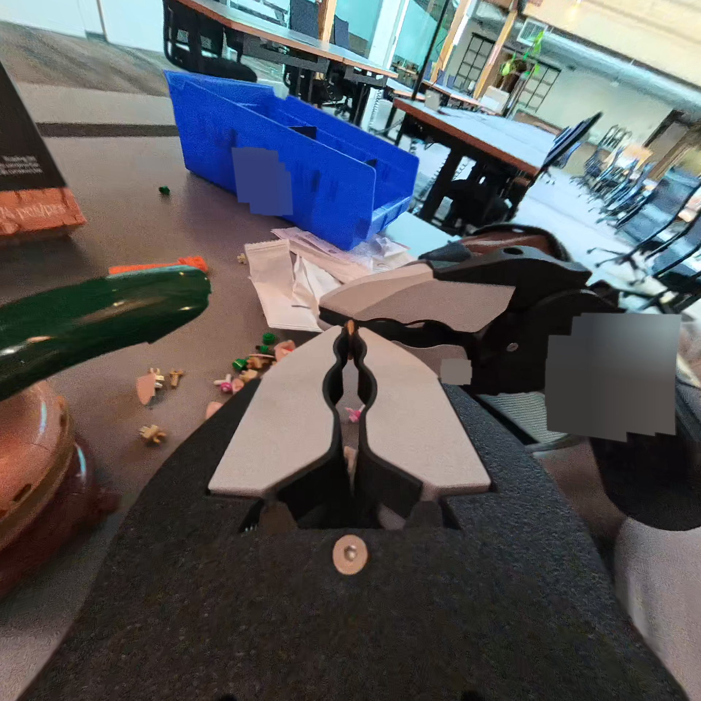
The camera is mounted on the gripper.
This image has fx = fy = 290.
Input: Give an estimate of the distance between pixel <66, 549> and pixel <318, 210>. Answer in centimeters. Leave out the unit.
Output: 36
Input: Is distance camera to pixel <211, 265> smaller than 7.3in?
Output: No
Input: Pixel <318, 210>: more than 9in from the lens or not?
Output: Yes
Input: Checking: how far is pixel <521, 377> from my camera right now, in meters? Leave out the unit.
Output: 0.17
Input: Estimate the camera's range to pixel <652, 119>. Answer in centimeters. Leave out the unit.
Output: 484
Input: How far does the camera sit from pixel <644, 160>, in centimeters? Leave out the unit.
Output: 491
